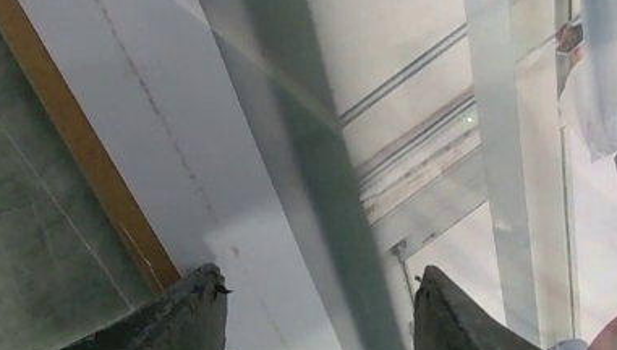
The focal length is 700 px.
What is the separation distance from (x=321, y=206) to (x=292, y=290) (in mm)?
22

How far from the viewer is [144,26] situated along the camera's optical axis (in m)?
0.119

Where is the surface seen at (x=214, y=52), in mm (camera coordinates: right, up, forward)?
(-17, 22, 128)

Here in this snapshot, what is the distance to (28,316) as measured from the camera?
13.5 centimetres

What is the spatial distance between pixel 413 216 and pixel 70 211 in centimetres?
8.4

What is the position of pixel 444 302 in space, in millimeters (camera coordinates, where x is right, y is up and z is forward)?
(23, -21, 114)

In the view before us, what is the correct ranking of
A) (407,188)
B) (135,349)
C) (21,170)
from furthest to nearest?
(407,188) → (21,170) → (135,349)

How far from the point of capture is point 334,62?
0.469 ft

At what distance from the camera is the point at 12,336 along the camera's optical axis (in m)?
0.135

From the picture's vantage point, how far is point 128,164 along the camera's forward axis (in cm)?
12.9

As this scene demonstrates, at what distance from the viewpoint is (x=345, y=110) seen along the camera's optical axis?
0.492 feet

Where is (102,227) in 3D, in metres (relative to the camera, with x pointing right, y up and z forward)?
(-0.039, -0.010, 0.136)

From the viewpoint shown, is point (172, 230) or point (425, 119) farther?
point (425, 119)

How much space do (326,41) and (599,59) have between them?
0.302 feet

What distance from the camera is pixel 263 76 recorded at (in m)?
0.135

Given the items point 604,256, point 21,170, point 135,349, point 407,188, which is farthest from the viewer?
point 604,256

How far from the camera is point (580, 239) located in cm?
22.6

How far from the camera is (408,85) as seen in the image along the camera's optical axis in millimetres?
156

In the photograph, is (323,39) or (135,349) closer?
(135,349)

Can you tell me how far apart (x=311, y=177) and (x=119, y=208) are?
4.2 centimetres

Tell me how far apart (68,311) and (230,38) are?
6.3 centimetres

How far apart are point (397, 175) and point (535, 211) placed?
0.061 m

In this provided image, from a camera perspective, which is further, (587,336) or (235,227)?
(587,336)
